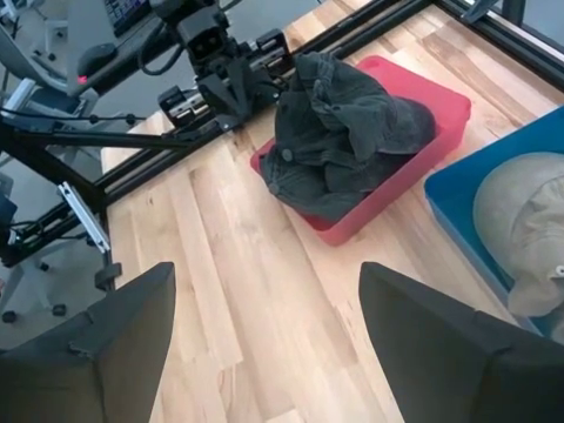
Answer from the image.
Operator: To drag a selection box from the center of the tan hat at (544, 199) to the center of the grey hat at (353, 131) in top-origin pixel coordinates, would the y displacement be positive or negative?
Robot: negative
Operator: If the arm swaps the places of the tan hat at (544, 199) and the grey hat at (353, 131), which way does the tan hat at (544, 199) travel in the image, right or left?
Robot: left
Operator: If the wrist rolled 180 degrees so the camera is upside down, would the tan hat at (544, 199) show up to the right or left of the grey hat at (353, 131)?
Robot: left
